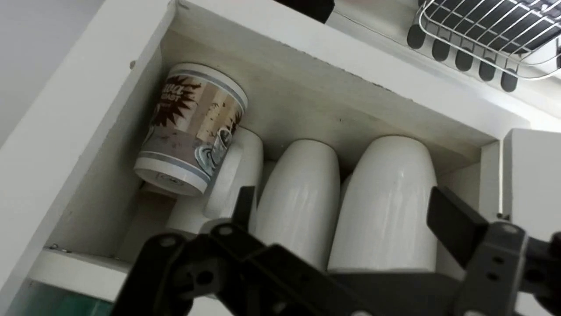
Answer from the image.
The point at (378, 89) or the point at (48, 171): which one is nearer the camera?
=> the point at (48, 171)
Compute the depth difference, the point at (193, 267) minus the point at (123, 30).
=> -4.4 inches
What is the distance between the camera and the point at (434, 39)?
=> 27.6 inches
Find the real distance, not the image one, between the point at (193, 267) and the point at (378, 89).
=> 8.9 inches
